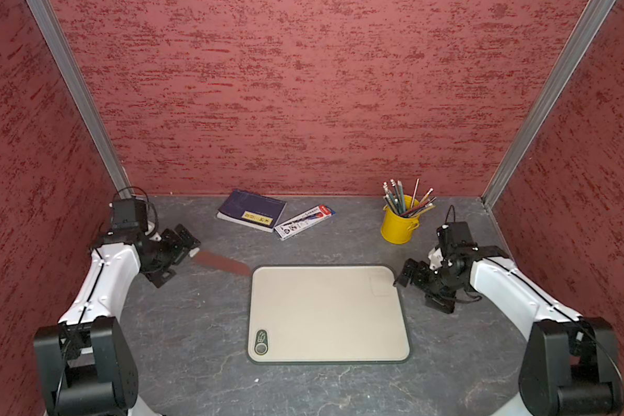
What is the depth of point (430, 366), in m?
0.89
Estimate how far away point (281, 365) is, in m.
0.89
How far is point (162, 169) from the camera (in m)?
1.19
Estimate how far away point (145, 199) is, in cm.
122.9
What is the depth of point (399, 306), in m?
0.98
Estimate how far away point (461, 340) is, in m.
0.94
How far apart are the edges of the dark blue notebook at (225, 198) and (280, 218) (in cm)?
18.9
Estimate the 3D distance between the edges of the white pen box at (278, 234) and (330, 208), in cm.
18.8
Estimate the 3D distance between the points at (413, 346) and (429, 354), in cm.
4.0
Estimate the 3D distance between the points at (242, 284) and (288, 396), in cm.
31.8
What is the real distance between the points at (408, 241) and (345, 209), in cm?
22.3
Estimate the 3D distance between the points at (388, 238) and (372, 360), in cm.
38.4
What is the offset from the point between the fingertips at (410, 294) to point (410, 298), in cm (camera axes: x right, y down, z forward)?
2.6, 2.4, 8.2
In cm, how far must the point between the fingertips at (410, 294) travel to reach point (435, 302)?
9.4
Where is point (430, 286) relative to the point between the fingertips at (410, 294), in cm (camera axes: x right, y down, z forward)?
0.9, -3.5, -11.1
